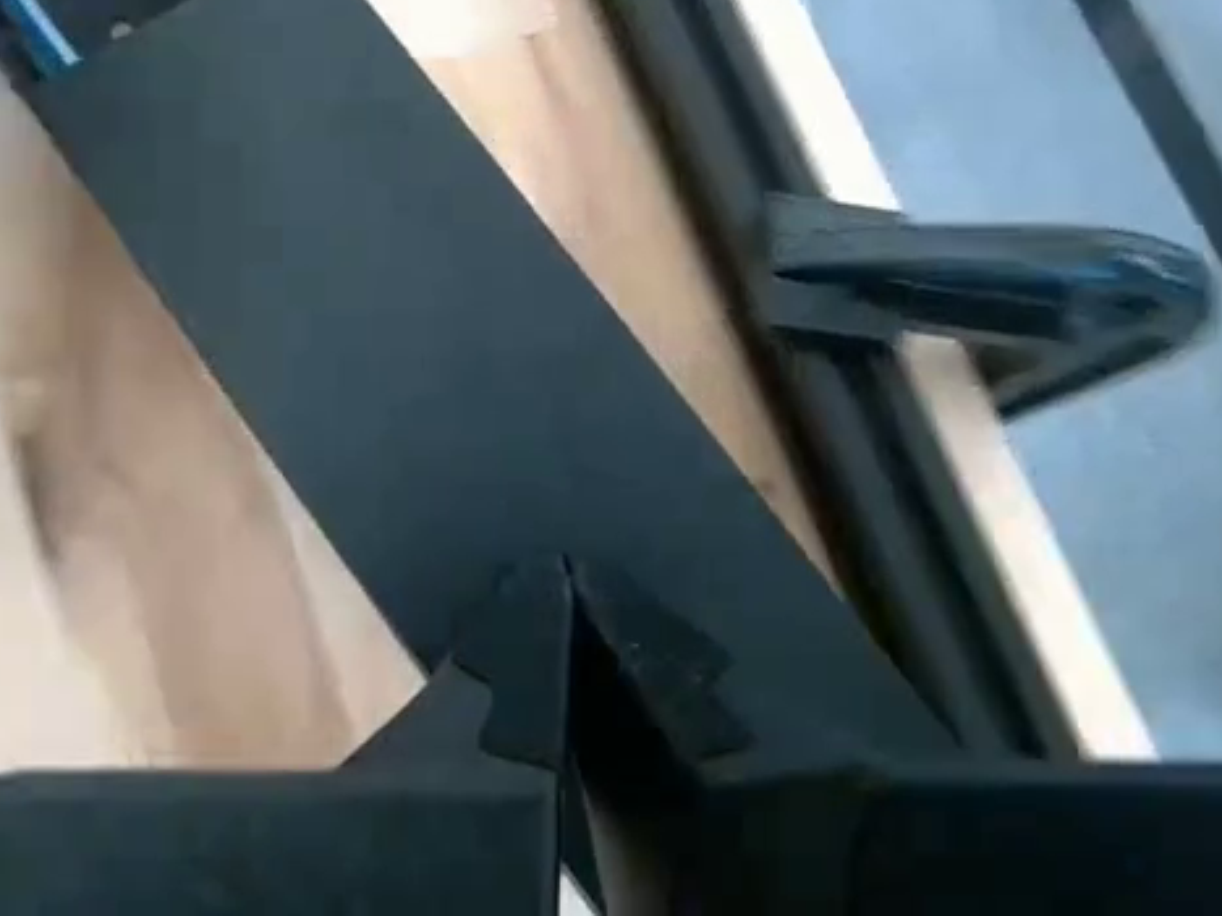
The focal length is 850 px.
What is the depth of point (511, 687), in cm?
6.8
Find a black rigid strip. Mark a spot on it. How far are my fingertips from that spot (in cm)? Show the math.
Where the fingertips would meet: pixel (575, 592), depth ≈ 10.9 cm
Black rigid strip: pixel (901, 532), depth ≈ 14.2 cm
Ahead = object depth − fingertip depth = 14.2 − 10.9 = 3.3 cm
Right of the fingertips ≈ 5.8 cm
Down from the fingertips ≈ -0.4 cm
Distance = √(ahead² + right² + down²) = √(3.3² + 5.8² + (-0.4)²) = 6.7 cm
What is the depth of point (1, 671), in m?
0.145
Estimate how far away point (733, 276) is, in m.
0.156
